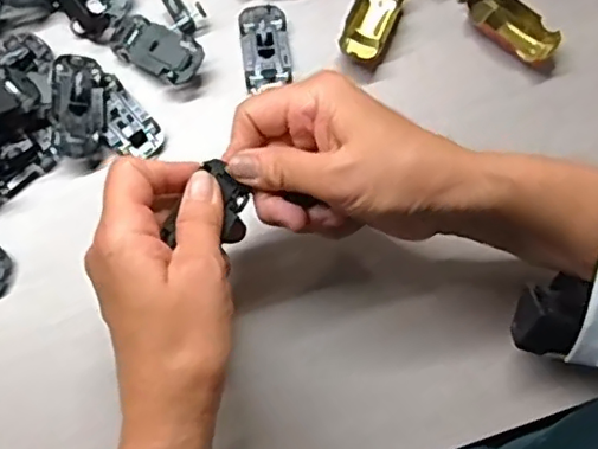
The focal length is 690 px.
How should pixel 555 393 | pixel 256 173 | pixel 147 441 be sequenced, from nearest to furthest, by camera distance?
1. pixel 147 441
2. pixel 256 173
3. pixel 555 393

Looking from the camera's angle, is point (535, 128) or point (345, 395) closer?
point (345, 395)

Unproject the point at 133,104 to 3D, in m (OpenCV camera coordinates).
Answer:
(-0.106, -0.077, 0.444)

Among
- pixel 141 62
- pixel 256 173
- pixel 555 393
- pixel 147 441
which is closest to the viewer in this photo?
pixel 147 441

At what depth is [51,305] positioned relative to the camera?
41.2 centimetres

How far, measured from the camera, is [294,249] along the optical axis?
41.7 cm

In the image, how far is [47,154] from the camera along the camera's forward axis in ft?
1.400

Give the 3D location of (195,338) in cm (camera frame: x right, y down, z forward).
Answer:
(-4.3, 4.8, 29.4)

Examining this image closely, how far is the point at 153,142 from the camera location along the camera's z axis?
433 mm

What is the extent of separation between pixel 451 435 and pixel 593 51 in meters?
0.266

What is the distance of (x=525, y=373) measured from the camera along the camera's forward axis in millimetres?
392

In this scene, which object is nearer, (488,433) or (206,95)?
(488,433)

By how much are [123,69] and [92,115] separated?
43 millimetres

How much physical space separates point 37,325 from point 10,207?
74mm

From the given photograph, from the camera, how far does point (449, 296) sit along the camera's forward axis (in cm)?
41.0

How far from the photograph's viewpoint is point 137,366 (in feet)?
0.983

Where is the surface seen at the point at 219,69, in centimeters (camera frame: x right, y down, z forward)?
(-5.2, -10.2, 45.2)

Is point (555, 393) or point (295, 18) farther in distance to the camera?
point (295, 18)

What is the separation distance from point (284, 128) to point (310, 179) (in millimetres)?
36

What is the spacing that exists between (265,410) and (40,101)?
23.1 centimetres

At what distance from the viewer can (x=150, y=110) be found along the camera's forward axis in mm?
448

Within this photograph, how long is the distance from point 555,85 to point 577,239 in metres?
0.151

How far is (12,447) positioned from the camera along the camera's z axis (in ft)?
1.303
